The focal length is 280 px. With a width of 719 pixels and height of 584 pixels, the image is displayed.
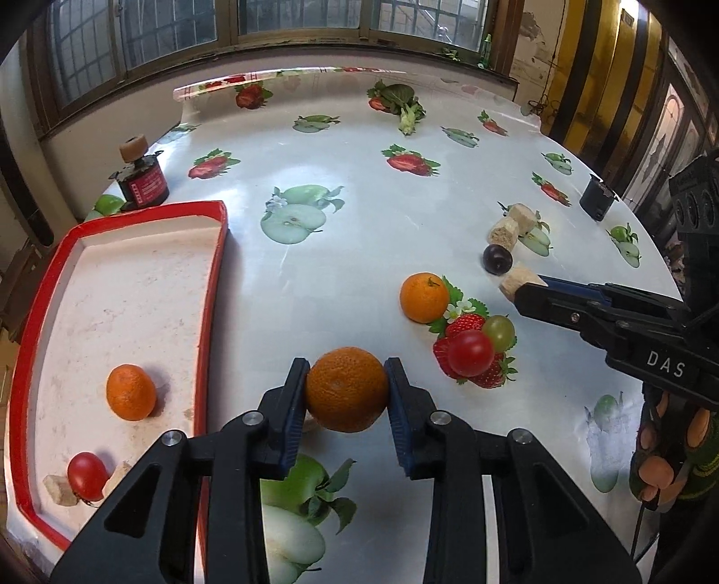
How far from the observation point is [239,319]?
18.7 centimetres

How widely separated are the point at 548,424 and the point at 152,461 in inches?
9.04

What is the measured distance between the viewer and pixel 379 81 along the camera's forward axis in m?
0.444

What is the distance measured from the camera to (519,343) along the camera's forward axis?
186mm

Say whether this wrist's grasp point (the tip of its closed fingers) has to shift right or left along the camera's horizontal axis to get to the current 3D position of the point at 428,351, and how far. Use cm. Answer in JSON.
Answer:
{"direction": "right", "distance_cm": 5.7}

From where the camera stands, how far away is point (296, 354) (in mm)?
175

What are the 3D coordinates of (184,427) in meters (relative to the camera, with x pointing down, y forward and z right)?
(0.083, 0.137, -0.100)

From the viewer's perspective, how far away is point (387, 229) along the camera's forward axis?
24.8cm

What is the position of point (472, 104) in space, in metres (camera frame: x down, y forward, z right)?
(-0.443, 0.484, 0.294)

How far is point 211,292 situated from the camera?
17.1 centimetres

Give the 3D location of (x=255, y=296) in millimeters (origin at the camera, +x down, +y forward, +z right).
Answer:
(1, 199, -67)

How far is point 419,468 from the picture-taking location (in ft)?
0.218

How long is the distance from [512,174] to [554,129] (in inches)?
48.97

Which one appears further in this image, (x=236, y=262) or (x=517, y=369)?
(x=236, y=262)

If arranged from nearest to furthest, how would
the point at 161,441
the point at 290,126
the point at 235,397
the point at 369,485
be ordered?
the point at 161,441, the point at 369,485, the point at 235,397, the point at 290,126

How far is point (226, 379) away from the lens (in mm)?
161

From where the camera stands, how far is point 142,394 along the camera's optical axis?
0.409ft

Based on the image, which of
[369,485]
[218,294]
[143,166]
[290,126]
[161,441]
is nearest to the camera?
[161,441]

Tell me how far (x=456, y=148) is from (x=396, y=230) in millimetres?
262

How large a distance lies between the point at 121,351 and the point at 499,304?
30.4 centimetres

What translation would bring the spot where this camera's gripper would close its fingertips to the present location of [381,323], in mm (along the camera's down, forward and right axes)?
(-15, 61, 25)

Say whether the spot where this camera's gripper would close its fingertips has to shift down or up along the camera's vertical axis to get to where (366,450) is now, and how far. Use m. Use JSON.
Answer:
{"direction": "down", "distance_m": 0.055}

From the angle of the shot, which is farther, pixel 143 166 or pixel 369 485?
pixel 143 166

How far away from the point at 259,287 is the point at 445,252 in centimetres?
16.2

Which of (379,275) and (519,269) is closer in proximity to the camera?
(519,269)

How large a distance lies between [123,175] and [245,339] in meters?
0.254

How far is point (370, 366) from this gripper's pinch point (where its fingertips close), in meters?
0.026
